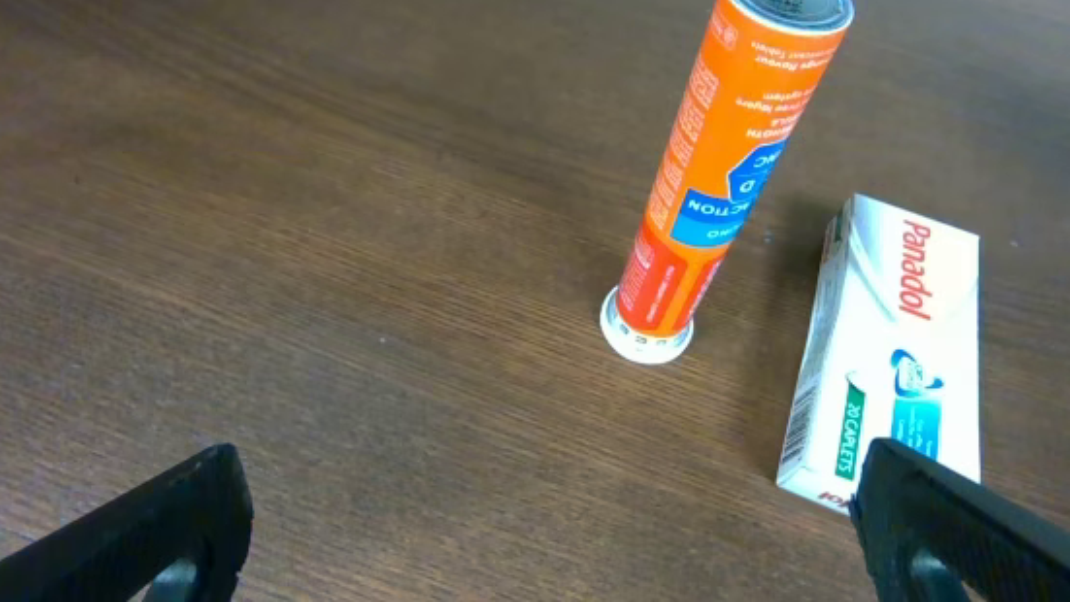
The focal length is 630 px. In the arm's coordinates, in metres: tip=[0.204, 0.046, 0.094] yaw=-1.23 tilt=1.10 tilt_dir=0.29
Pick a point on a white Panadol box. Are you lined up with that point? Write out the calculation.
White Panadol box: pixel (888, 375)
Going straight down, the gripper lands at: (515, 592)
Error right in the picture ≈ 0.118 m
Error up in the picture ≈ 0.062 m
Picture right, in the arm's axes = (cos(yaw), sin(yaw)) = (cos(-1.23), sin(-1.23)) = (0.334, -0.942)
Picture up, in the arm's axes = (-sin(yaw), cos(yaw)) = (0.942, 0.334)
Move = error right × picture right + error up × picture up = 0.118 × (0.334, -0.942) + 0.062 × (0.942, 0.334) = (0.098, -0.090) m
Goal = tip + move = (0.204, 0.046) + (0.098, -0.090) = (0.302, -0.044) m
Distance to move = √(0.098² + (-0.090)²) = 0.133 m
Lined up (within 0.02 m)? 0.133 ≥ 0.02, so no
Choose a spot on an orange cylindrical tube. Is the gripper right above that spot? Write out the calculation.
Orange cylindrical tube: pixel (783, 10)
Going straight down, the gripper lands at: (515, 592)
Error right in the picture ≈ 0.044 m
Error up in the picture ≈ 0.089 m
Picture right, in the arm's axes = (cos(yaw), sin(yaw)) = (cos(-1.23), sin(-1.23)) = (0.334, -0.942)
Picture up, in the arm's axes = (-sin(yaw), cos(yaw)) = (0.942, 0.334)
Move = error right × picture right + error up × picture up = 0.044 × (0.334, -0.942) + 0.089 × (0.942, 0.334) = (0.099, -0.012) m
Goal = tip + move = (0.204, 0.046) + (0.099, -0.012) = (0.303, 0.034) m
Distance to move = √(0.099² + (-0.012)²) = 0.100 m
Lined up (within 0.02 m)? 0.100 ≥ 0.02, so no
